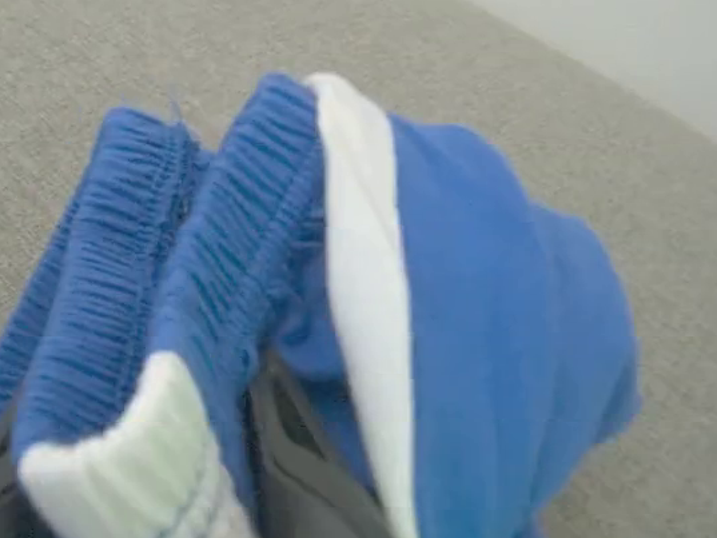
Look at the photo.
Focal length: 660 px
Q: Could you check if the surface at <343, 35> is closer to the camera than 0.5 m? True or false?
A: true
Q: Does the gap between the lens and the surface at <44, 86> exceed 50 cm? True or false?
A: false
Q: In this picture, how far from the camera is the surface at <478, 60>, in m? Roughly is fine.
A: roughly 0.28 m
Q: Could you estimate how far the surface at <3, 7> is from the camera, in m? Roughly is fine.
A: roughly 0.25 m
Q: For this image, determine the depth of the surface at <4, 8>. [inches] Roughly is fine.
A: roughly 10 in
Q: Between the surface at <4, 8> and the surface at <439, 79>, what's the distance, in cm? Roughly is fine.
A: roughly 17 cm
